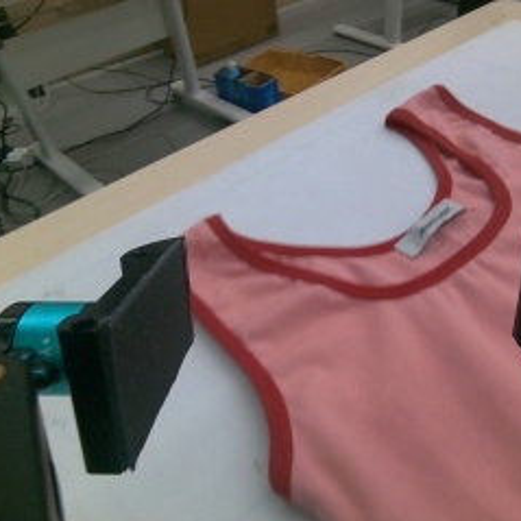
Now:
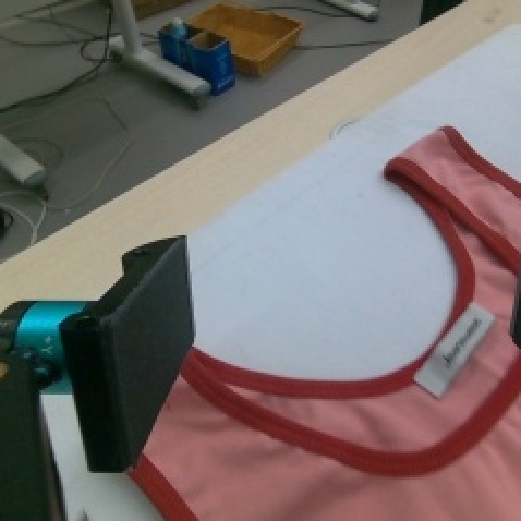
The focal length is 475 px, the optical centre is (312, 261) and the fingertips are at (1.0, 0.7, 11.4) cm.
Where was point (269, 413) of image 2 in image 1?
[279, 262]
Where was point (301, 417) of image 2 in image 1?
[303, 265]
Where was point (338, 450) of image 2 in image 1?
[330, 283]
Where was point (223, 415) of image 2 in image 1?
[245, 264]
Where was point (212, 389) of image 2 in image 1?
[238, 246]
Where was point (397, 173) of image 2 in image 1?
[396, 121]
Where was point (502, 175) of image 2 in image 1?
[483, 119]
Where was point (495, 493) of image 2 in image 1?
[450, 312]
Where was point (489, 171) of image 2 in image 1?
[473, 117]
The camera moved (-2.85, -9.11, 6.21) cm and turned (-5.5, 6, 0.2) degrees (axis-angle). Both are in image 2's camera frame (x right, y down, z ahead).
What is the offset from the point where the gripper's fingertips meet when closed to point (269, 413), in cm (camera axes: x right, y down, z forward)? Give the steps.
In image 1: (279, 262)
Lens distortion: small
Corrected for the turn = (279, 262) rotated by (5.5, -6, -0.2) degrees = (228, 216)
Disparity in y = 216 - 413 = -197 px
Pixels from centre = 216 - 261 = -45 px
Depth = (focal length * move down - pixels from centre * move ahead) / disparity = (475 * (-9.11) - (-45) * 6.21) / (-197) = (-4327.25 - (-279.45)) / (-197) = -4047.8 / (-197) = 20.5 cm
Right of the camera = (x - centre x) * depth / focal length = (269 - 312) * 20.5 / 475 = -1.9 cm
Down from the camera = (y - centre y) * depth / focal length = (413 - 261) * 20.5 / 475 = 6.6 cm
From the fingertips = (right, down, depth) - fingertips = (-1.9, 6.6, 20.5) - (1.0, 0.7, 11.4) = (-2.9, 5.9, 9.1) cm
If I closed now, would that point be between the fingertips? no
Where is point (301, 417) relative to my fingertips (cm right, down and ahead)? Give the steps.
In image 1: (303, 265)
Lens distortion: small
Corrected for the turn = (303, 265) rotated by (5.5, -6, -0.2) degrees = (253, 219)
Disparity in y = 219 - 417 = -198 px
Pixels from centre = 219 - 261 = -42 px
Depth = (focal length * move down - pixels from centre * move ahead) / disparity = (475 * (-9.11) - (-42) * 6.21) / (-198) = (-4327.25 - (-260.82)) / (-198) = -4066.43 / (-198) = 20.5 cm
Right of the camera = (x - centre x) * depth / focal length = (301 - 312) * 20.5 / 475 = -0.5 cm
Down from the camera = (y - centre y) * depth / focal length = (417 - 261) * 20.5 / 475 = 6.7 cm
From the fingertips = (right, down, depth) - fingertips = (-0.5, 6.7, 20.5) - (1.0, 0.7, 11.4) = (-1.5, 6.0, 9.1) cm
If I closed now, would that point be between the fingertips? no
